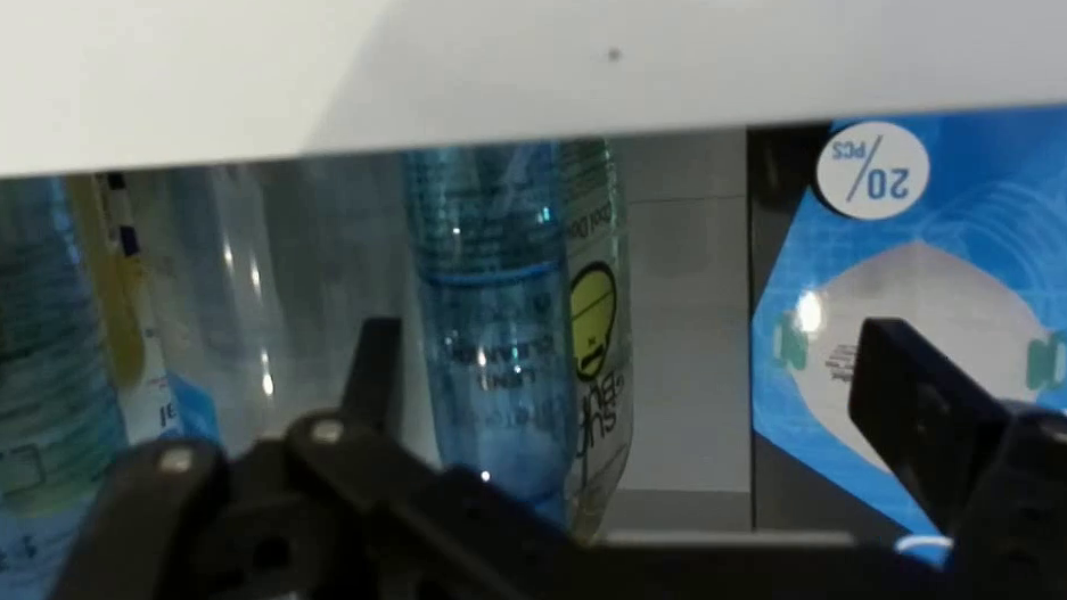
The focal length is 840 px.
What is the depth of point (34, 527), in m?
0.166
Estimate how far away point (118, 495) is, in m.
0.100
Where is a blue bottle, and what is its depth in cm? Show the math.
Pixel: (485, 192)
Opposite edges: (424, 340), (568, 331)
Apparent span = sqrt((568 - 424)**2 + (340 - 331)**2) = 144 px
True span ~ 3.2 cm
Distance = focal length * true span / apparent span = 840 * 3.2 / 144 = 18.7 cm
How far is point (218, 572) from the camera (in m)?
0.109
